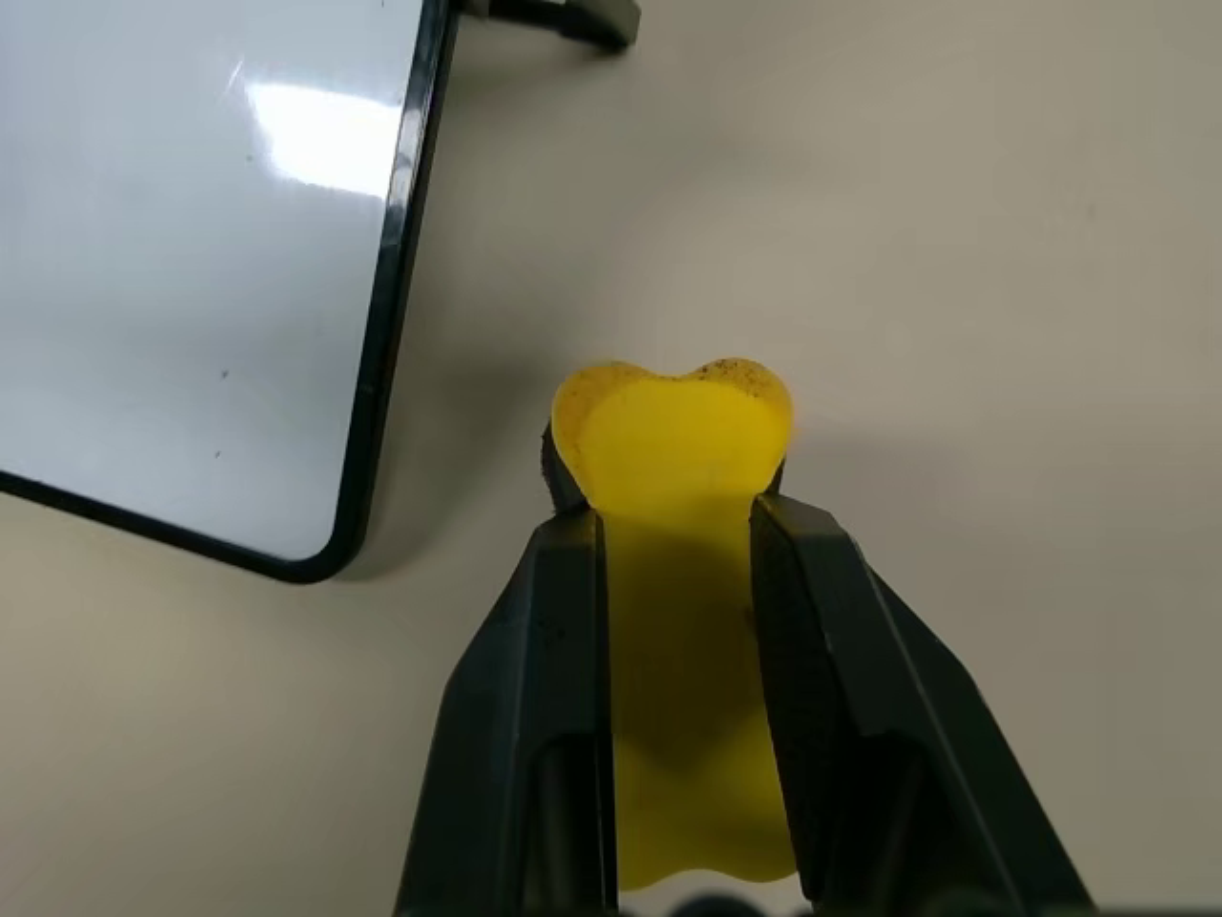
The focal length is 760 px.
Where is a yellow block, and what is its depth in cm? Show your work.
Position in the image: (673, 457)
Opposite edges: (670, 377), (687, 867)
Apparent size = √((687 - 670)² + (867 - 377)²) = 490 px
True size ≈ 6.0 cm
Distance = focal length × true size / apparent size = 760 × 6.0 / 490 = 9.3 cm
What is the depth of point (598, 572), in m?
0.081
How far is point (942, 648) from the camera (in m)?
0.067
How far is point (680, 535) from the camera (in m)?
0.096
